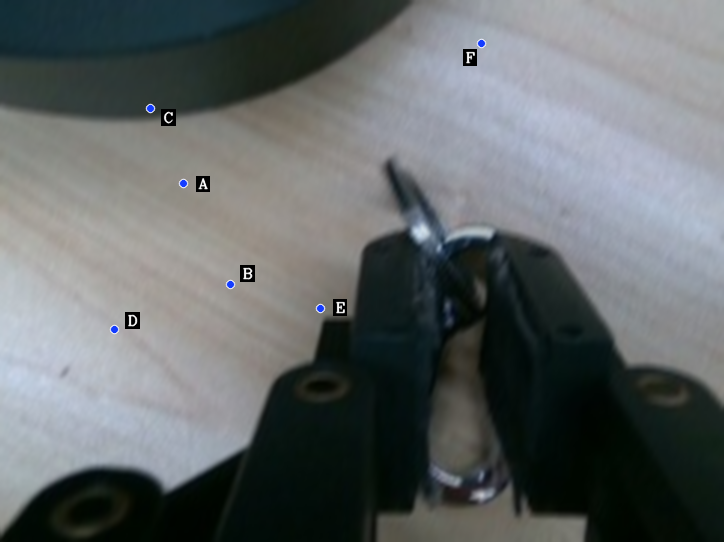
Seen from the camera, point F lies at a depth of 12.2 centimetres.
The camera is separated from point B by 11.8 centimetres.
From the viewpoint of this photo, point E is 11.8 centimetres away.
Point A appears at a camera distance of 11.9 centimetres.
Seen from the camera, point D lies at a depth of 11.7 centimetres.
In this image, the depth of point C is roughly 11.4 centimetres.
